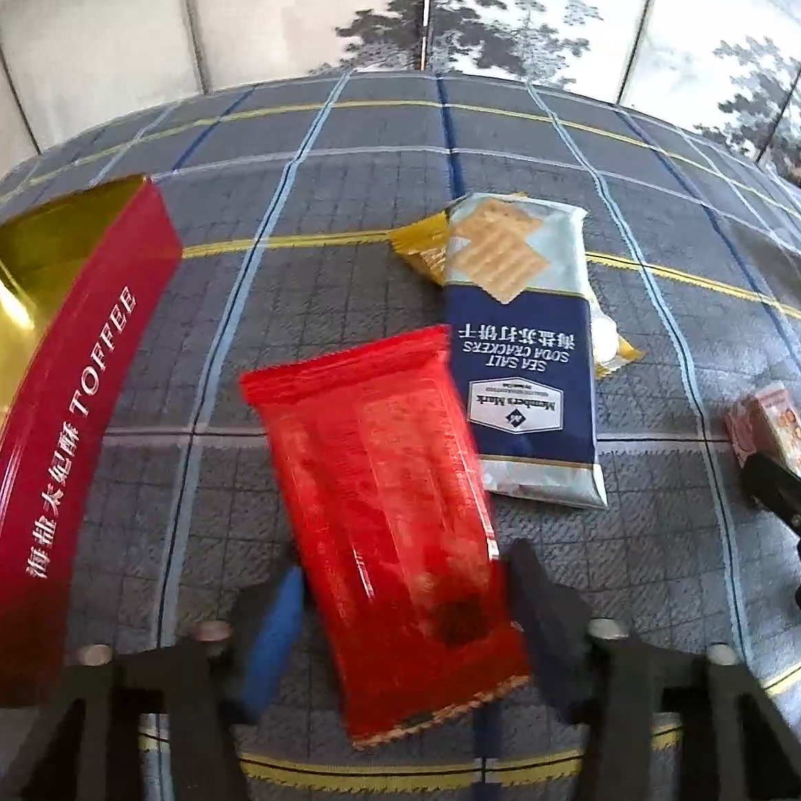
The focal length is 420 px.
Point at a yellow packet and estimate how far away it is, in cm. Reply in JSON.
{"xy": [423, 252], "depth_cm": 16.3}
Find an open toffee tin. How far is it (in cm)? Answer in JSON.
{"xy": [63, 455], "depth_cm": 11.3}
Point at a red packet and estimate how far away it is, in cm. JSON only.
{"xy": [385, 516], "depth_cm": 10.2}
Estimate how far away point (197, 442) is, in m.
0.140
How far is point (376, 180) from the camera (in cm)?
21.7
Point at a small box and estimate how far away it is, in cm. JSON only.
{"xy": [773, 431], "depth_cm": 12.6}
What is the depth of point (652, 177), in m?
0.256
